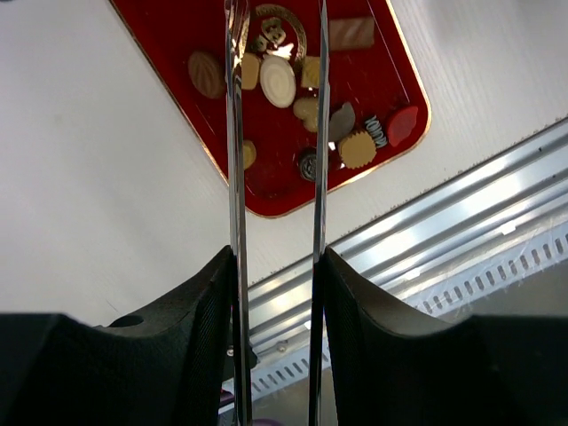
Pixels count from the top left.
L/R of the chocolate located at column 350, row 35 w.r.t. gripper: right
claw tip to the red tray located at column 377, row 79 distance (centimetres): 18.7
forward gripper travel left to the chocolate located at column 350, row 35 (centimetres): 17.3
